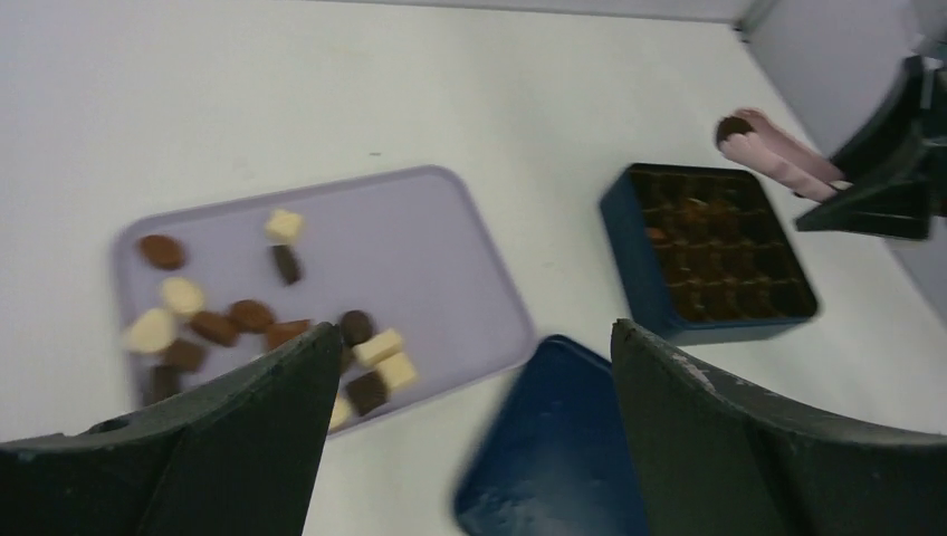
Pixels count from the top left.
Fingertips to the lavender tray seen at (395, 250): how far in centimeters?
30 centimetres

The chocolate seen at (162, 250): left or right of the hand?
left

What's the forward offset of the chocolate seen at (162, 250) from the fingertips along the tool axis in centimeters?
17 centimetres

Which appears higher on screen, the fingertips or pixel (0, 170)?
pixel (0, 170)

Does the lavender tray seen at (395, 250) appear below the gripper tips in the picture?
no

